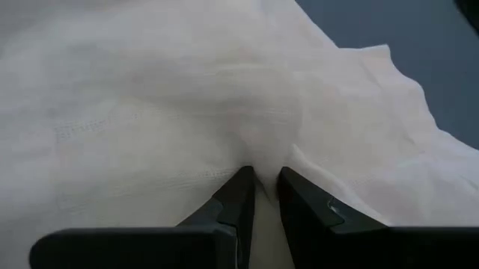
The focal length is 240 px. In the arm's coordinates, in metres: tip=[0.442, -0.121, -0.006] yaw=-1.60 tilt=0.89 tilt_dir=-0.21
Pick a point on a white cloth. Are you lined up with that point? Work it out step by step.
White cloth: at (165, 92)
Spot straight below the gripper: (264, 179)
Error right in the picture ~ -0.047 m
Error up in the picture ~ 0.034 m
Picture right, in the arm's axes = (cos(yaw), sin(yaw)) = (cos(-1.60), sin(-1.60)) = (-0.029, -1.000)
Picture up, in the arm's axes = (-sin(yaw), cos(yaw)) = (1.000, -0.029)
Move = error right * picture right + error up * picture up = -0.047 * (-0.029, -1.000) + 0.034 * (1.000, -0.029) = (0.035, 0.046) m
New position = tip + move = (0.442, -0.121) + (0.035, 0.046) = (0.477, -0.075) m
Distance to move = sqrt(0.035**2 + 0.046**2) = 0.058 m
Lined up (within 0.02 m)? 0.058 >= 0.02, so no
